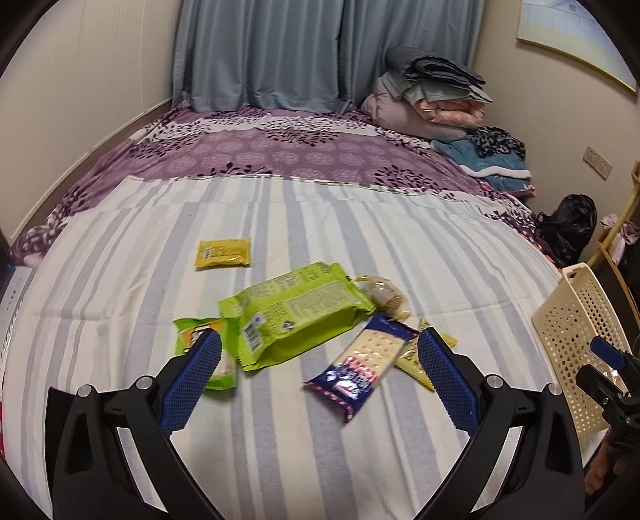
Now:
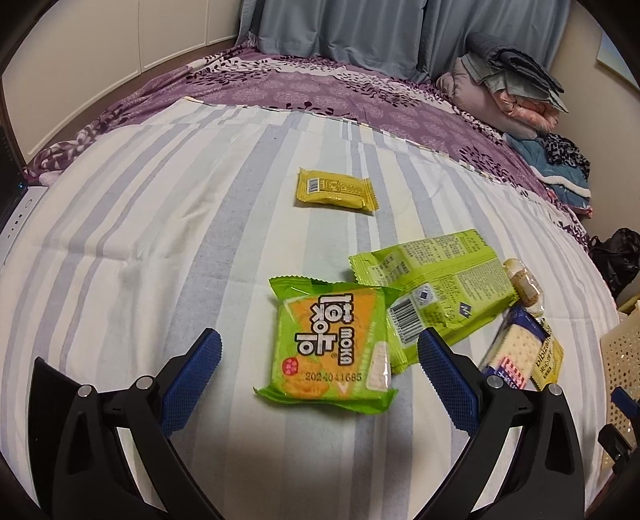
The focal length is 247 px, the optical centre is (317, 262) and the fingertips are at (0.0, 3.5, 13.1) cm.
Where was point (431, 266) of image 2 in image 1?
[264, 299]
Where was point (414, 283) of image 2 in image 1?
[252, 312]
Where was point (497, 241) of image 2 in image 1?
[371, 259]
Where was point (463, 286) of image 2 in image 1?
[290, 309]
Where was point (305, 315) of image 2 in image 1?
[188, 338]
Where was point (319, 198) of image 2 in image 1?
[209, 263]
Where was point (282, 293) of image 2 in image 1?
[179, 328]
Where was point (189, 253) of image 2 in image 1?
[134, 311]
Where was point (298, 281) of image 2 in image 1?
[187, 320]
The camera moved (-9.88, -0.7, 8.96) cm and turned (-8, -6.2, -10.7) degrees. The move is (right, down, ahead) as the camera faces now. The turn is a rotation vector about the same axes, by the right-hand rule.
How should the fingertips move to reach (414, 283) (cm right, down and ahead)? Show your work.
Match in image 1: (252, 312)
Lens distortion: small
Without the rotation = (252, 312) rotated by (8, 6.2, 10.7) degrees = (276, 266)
Disparity in x = 276 - 414 = -138 px
Pixels from centre = 276 - 317 = -41 px
Depth = (focal length * move right - pixels from centre * move ahead) / disparity = (247 * (-9.88) - (-41) * 8.96) / (-138) = (-2440.36 - (-367.36)) / (-138) = -2073 / (-138) = 15.0 cm
Right of the camera ~ 6.2 cm
Down from the camera ~ 1.4 cm
From the fingertips = (right, down, depth) - fingertips = (6.2, 1.4, 15.0) - (0.0, 3.5, 13.1) = (6.2, -2.1, 1.9) cm
Between the fingers? no
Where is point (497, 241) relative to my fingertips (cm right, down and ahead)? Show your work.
Match in image 1: (371, 259)
Lens distortion: too large to triangulate
Depth by eye ~ 23.7 cm
Right of the camera ~ 21.6 cm
Down from the camera ~ -2.5 cm
From the fingertips = (right, down, depth) - fingertips = (21.6, -2.5, 23.7) - (0.0, 3.5, 13.1) = (21.6, -6.0, 10.6) cm
Between the fingers? no
